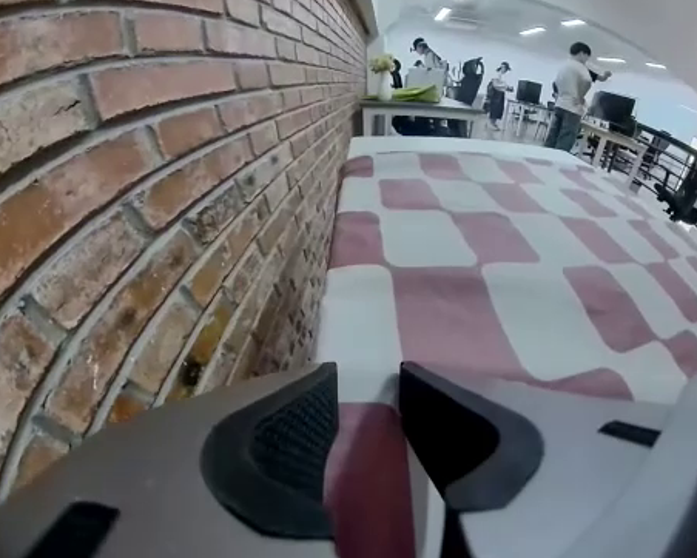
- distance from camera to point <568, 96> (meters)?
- around 1.433 m
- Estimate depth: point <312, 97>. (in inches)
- around 23.1 in
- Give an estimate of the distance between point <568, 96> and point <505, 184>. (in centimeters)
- around 317.0 cm
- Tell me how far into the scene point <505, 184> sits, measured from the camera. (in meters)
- around 0.225 m
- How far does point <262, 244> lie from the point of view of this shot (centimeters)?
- around 43.3 cm
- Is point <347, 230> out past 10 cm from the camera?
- yep
